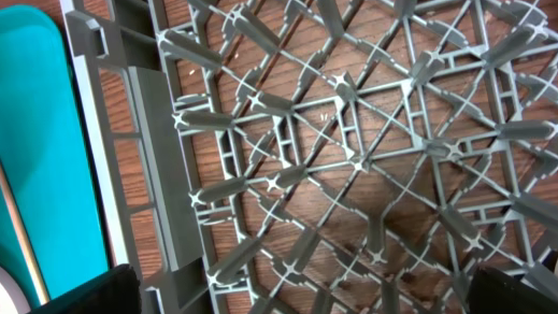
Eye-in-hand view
depth at the teal tray near <22, 120> - 35.5cm
the teal tray near <22, 120> left or right of hand - left
sideways offset of the grey rack near <129, 45> from fingertips - left by 13.9cm
